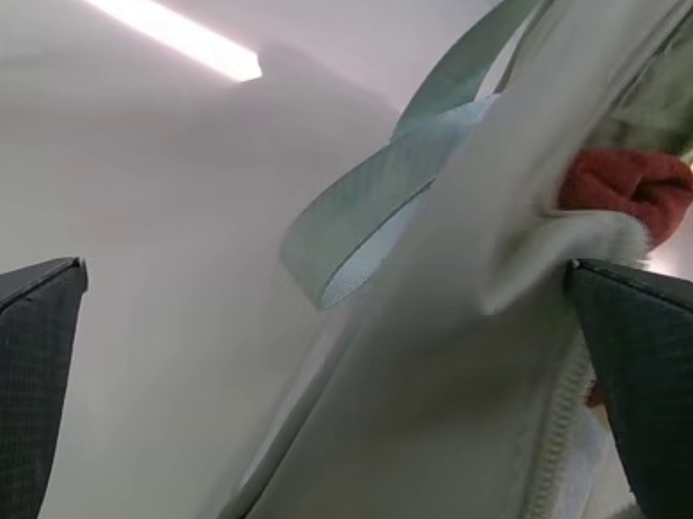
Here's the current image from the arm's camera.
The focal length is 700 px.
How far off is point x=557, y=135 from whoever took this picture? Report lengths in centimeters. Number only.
11.2

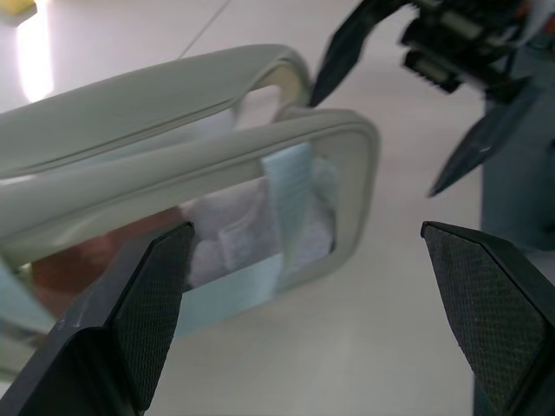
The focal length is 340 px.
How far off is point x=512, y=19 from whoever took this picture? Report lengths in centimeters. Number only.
16.5

